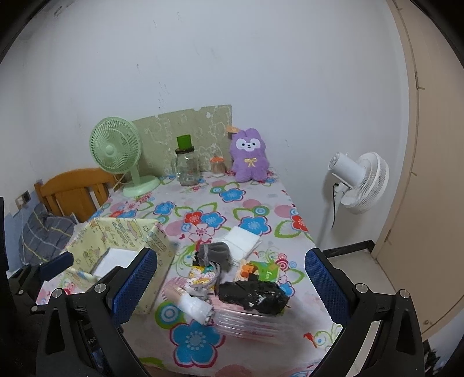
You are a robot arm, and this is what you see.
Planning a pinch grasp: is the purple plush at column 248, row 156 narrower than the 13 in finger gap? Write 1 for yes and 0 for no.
1
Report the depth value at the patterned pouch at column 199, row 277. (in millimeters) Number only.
278
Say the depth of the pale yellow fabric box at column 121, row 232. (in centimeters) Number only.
33.6
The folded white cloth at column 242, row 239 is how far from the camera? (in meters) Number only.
0.357
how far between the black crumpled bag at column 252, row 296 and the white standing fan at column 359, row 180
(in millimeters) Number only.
653
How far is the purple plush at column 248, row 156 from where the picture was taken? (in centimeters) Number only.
63.2
